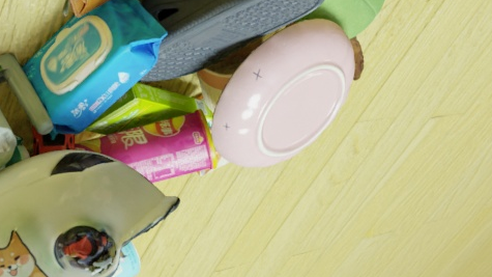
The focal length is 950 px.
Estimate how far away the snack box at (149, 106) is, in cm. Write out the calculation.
Edges: (85, 130), (198, 102)
Actual size across the view ≈ 13.8 cm
Apparent size = √((198 − 85)² + (130 − 102)²) = 116 px
Distance = focal length × actual size / apparent size = 950 × 13.8 / 116 = 113.0 cm
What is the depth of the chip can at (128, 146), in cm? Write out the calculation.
Edges: (35, 153), (209, 129)
Actual size across the view ≈ 20.2 cm
Apparent size = √((209 − 35)² + (153 − 129)²) = 176 px
Distance = focal length × actual size / apparent size = 950 × 20.2 / 176 = 109.0 cm
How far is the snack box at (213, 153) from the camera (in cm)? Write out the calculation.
Edges: (203, 97), (217, 169)
Actual size across the view ≈ 9.5 cm
Apparent size = √((217 − 203)² + (169 − 97)²) = 73 px
Distance = focal length × actual size / apparent size = 950 × 9.5 / 73 = 123.6 cm
